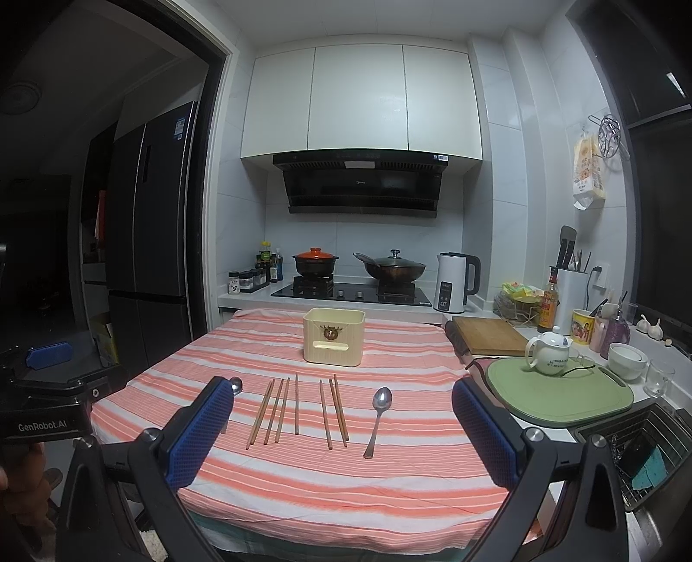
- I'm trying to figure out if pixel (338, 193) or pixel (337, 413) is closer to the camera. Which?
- Pixel (337, 413)
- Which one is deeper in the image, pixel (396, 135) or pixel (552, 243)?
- Pixel (396, 135)
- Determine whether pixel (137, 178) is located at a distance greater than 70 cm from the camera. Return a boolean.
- True
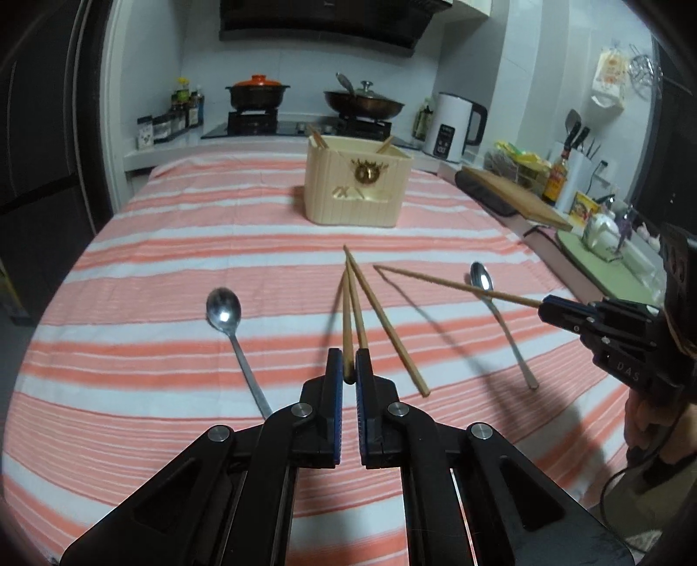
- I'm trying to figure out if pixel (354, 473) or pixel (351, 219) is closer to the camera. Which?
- Pixel (354, 473)
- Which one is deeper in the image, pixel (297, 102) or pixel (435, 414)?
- Pixel (297, 102)
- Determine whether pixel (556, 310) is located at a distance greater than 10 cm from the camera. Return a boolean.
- True
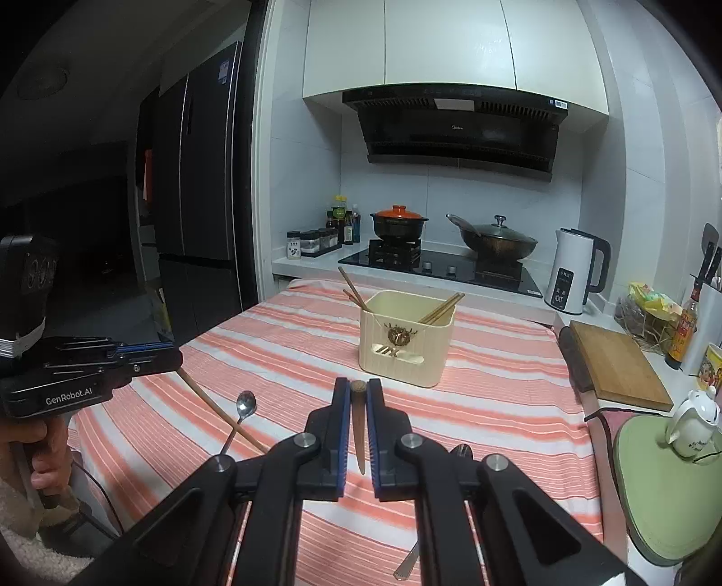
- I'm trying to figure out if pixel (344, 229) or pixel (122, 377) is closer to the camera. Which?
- Pixel (122, 377)
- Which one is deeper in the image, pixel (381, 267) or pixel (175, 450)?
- Pixel (381, 267)
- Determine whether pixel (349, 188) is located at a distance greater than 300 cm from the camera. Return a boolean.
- False
